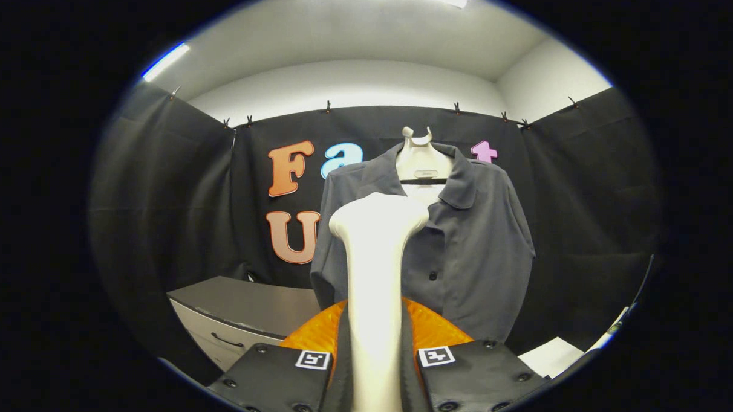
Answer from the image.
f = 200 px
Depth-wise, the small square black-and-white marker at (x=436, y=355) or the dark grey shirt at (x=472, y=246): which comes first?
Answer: The small square black-and-white marker.
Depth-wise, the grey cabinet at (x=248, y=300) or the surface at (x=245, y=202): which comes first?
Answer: The grey cabinet at (x=248, y=300).
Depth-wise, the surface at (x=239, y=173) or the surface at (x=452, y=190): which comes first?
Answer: The surface at (x=452, y=190).
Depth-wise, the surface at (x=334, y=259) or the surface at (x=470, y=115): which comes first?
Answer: The surface at (x=334, y=259).
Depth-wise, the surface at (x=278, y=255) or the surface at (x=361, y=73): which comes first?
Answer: The surface at (x=278, y=255).
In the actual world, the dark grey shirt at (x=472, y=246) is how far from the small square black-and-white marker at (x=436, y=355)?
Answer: Approximately 318 millimetres.
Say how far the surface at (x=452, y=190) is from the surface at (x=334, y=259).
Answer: Approximately 254 millimetres.
